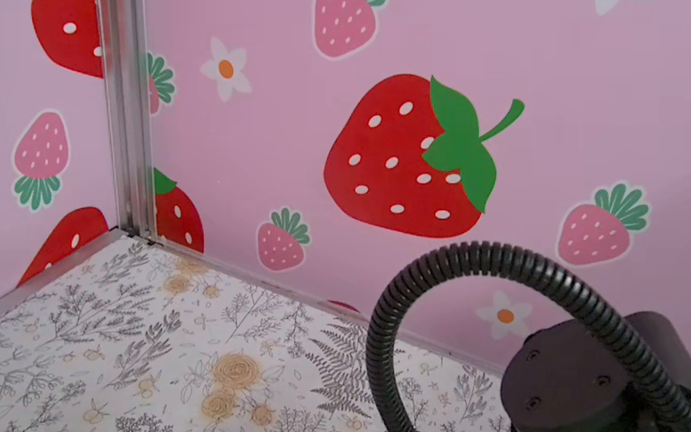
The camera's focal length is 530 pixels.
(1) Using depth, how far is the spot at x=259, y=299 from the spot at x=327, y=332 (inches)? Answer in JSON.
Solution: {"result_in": 3.4}
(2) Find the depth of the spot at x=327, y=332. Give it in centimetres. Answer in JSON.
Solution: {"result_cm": 55.7}
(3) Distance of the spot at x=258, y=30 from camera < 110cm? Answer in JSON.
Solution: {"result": true}
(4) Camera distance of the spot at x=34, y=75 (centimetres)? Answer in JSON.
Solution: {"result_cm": 54.2}
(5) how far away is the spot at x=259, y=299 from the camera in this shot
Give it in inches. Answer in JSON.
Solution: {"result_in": 23.2}
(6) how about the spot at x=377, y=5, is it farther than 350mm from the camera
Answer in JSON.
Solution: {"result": true}
